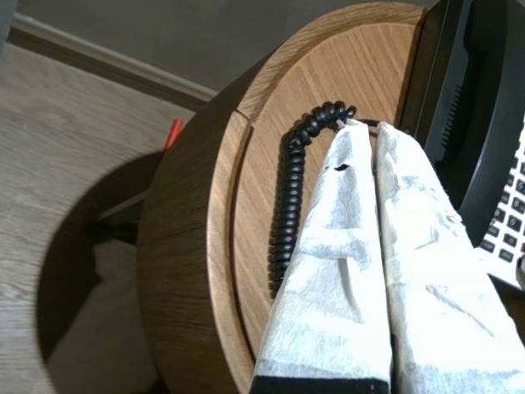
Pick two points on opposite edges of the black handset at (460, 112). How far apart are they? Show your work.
Physical span ≈ 8.9 cm
Endpoints: (404, 99), (522, 127)
Apparent span = sqrt((522 - 404)^2 + (127 - 99)^2) = 121 px
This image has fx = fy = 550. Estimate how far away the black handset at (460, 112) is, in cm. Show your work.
Depth = focal length * physical span / apparent span = 550 * 8.9 / 121 = 40.5 cm
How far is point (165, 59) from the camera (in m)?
0.84
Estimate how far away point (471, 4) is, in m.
0.43
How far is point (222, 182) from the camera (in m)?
0.34
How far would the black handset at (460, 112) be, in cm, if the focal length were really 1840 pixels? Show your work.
Depth = focal length * physical span / apparent span = 1840 * 8.9 / 121 = 135.3 cm
